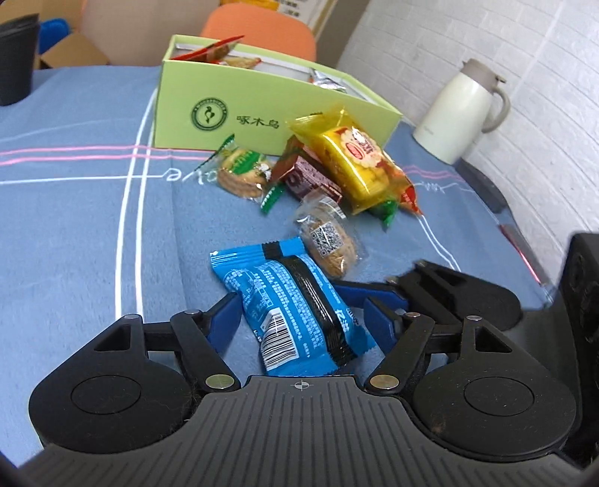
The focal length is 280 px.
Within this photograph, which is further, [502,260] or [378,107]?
[502,260]

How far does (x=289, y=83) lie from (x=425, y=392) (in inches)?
10.37

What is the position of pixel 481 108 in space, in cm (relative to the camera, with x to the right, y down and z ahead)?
(39.5, -29.1, 49.1)

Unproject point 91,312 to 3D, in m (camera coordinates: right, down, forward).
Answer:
(-0.123, 0.043, 0.122)

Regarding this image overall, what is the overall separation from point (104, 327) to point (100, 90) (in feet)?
1.15

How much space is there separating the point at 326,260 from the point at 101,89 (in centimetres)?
38.9

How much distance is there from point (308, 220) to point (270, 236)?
0.111ft

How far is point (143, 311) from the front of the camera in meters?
0.14

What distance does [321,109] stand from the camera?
0.899 ft

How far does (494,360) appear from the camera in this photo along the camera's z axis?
6.2 cm

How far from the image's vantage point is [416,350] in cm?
7.5

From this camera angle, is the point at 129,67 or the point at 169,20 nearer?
the point at 129,67

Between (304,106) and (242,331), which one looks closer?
(242,331)

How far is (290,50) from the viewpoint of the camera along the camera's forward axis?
2.247ft

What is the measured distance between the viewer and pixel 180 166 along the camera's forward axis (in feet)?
0.77

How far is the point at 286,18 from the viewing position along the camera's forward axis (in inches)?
24.84

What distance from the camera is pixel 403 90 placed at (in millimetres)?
793

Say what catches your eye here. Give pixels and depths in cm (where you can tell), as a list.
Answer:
- clear-wrapped cookie (330, 239)
- green-wrapped cookie (243, 172): 23.2 cm
- green box (261, 116): 25.8 cm
- blue snack packet (295, 306): 14.7 cm
- maroon packet (310, 180): 23.6 cm
- yellow packet (356, 160): 24.1 cm
